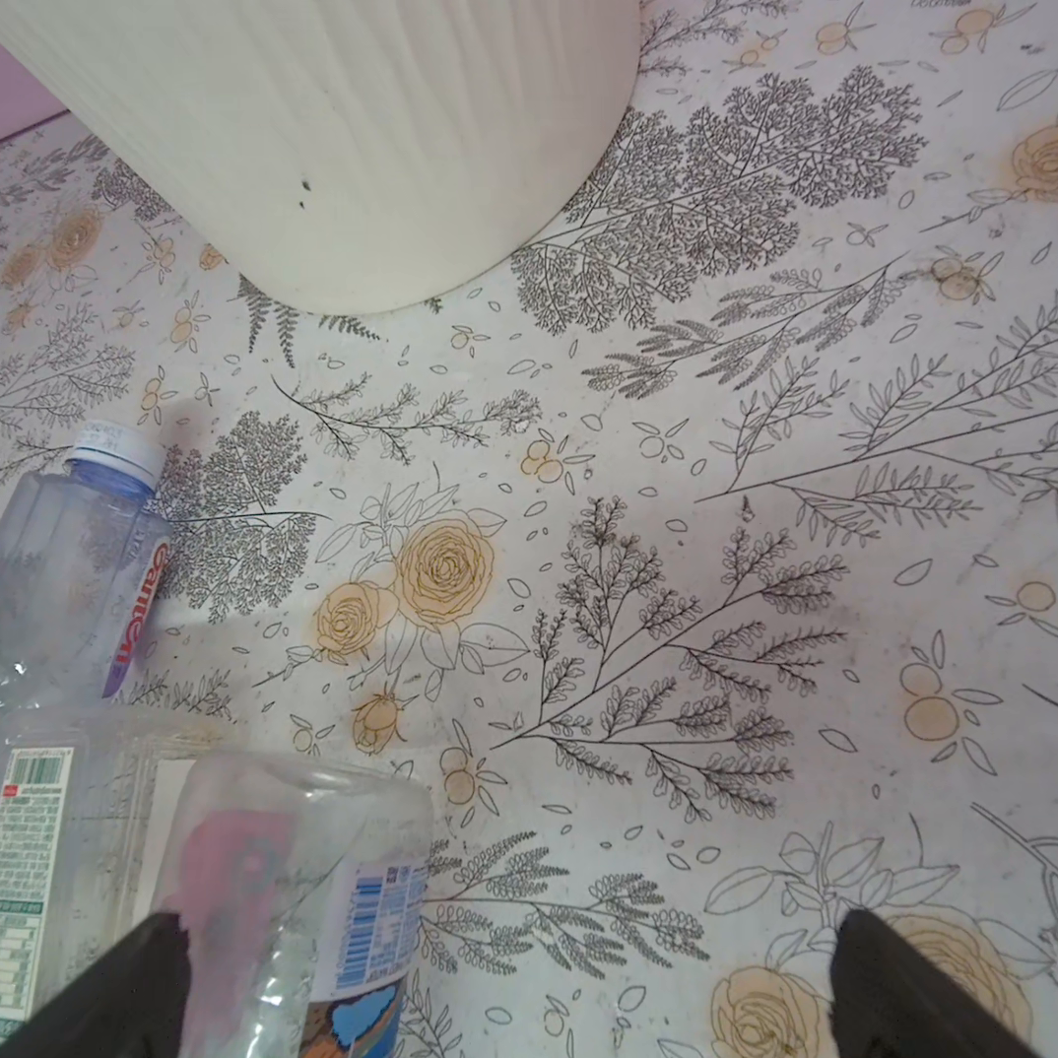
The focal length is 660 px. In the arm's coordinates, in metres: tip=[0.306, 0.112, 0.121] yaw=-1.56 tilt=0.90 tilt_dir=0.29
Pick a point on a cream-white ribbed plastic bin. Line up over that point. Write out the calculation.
Cream-white ribbed plastic bin: at (366, 141)
Where the gripper would land: (624, 907)
Offset right in the picture ≈ -0.055 m
Offset up in the picture ≈ 0.214 m
Picture right, in the arm's axes = (cos(yaw), sin(yaw)) = (cos(-1.56), sin(-1.56)) = (0.011, -1.000)
Picture up, in the arm's axes = (-sin(yaw), cos(yaw)) = (1.000, 0.011)
Move = offset right × picture right + offset up × picture up = -0.055 × (0.011, -1.000) + 0.214 × (1.000, 0.011) = (0.213, 0.057) m
Target = tip + move = (0.306, 0.112) + (0.213, 0.057) = (0.519, 0.169) m
Length of the move = √(0.213² + 0.057²) = 0.220 m
Already lined up (within 0.02 m)? 0.220 ≥ 0.02, so no
